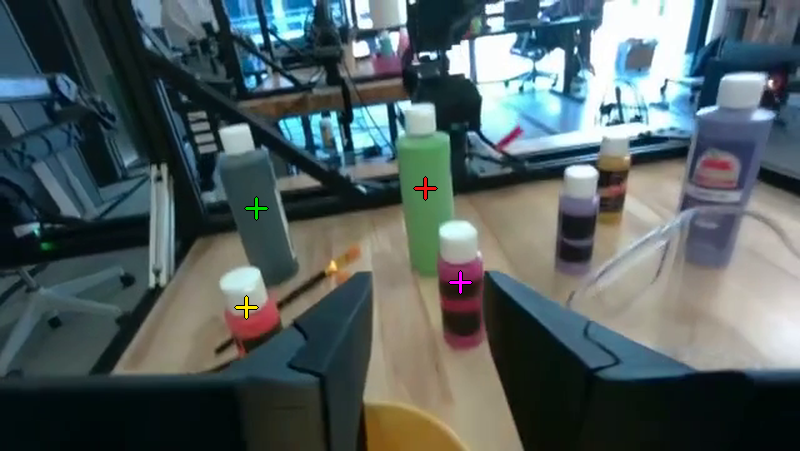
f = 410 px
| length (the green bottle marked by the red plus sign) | 163 mm |
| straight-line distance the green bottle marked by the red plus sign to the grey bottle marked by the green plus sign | 161 mm |
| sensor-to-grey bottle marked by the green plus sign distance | 387 mm |
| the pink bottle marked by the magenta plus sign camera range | 293 mm |
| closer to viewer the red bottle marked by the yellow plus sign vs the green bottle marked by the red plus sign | the red bottle |
